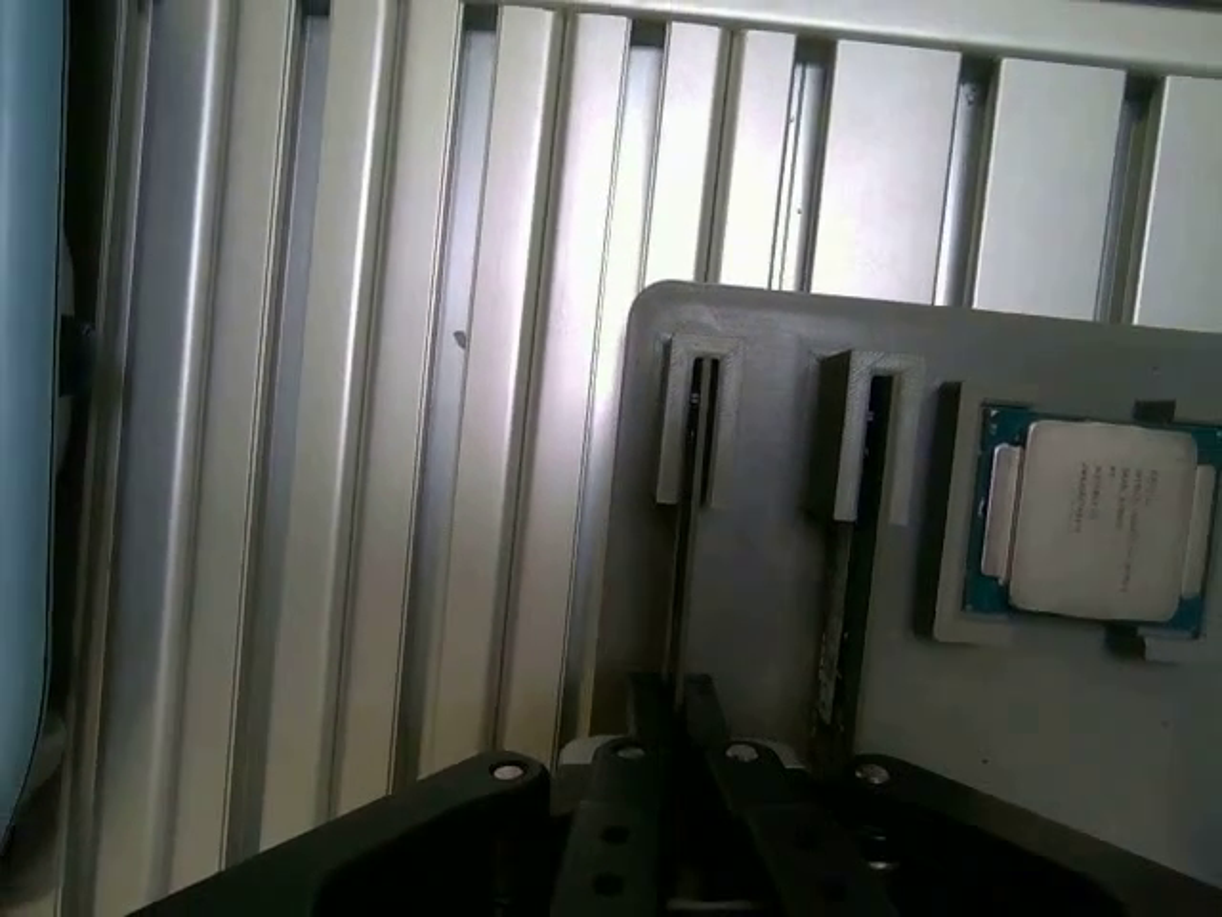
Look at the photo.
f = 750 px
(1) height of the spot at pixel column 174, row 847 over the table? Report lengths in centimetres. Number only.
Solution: 0.0
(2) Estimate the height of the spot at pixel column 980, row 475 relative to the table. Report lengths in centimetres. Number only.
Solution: 1.6
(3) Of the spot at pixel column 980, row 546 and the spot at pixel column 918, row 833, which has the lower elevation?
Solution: spot at pixel column 980, row 546
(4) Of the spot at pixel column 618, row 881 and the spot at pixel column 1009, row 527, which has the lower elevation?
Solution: spot at pixel column 1009, row 527
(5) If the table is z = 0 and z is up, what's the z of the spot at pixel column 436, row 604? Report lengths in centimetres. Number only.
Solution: 0.0
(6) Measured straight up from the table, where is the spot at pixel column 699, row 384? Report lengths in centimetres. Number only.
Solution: 1.7
